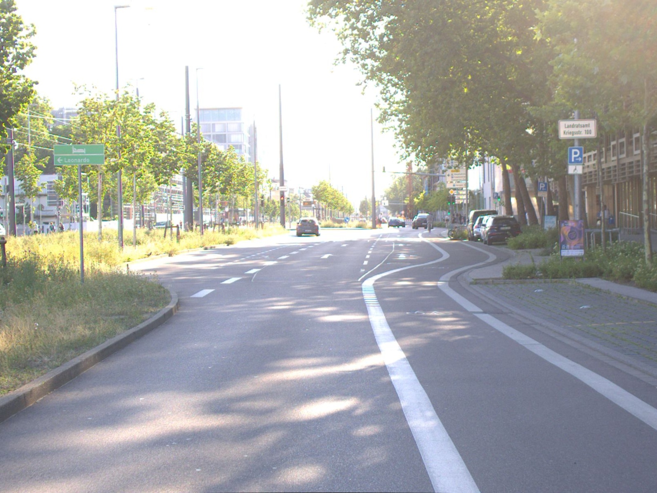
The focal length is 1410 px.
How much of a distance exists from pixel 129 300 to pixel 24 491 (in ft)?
52.7

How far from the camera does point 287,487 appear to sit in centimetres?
806

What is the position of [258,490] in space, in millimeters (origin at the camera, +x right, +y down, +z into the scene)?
(-396, 1377, 8000)

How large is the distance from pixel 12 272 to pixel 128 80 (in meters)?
22.6

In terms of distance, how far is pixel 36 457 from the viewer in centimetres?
909

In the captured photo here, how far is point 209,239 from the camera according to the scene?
2463 inches

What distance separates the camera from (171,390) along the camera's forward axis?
12658mm

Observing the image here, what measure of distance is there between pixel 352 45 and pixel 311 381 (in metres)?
41.1

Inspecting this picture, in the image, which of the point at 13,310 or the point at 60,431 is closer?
the point at 60,431

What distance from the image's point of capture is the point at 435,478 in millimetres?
8378

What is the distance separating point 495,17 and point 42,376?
1692 inches

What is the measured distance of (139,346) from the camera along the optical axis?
55.3ft

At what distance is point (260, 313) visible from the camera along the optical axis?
23.1 meters

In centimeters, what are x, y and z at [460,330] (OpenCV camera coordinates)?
(183, 116, 1955)

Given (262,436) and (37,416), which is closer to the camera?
(262,436)

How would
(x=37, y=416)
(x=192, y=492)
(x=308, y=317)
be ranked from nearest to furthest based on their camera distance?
1. (x=192, y=492)
2. (x=37, y=416)
3. (x=308, y=317)

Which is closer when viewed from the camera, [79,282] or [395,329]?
[395,329]

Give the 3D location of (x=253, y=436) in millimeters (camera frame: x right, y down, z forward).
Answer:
(-540, 1355, 10082)

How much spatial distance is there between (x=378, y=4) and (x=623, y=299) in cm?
2644

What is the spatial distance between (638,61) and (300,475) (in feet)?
68.3

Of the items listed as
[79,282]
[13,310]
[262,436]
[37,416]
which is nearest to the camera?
[262,436]

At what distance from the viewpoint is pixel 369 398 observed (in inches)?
475

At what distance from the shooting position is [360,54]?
52888 millimetres
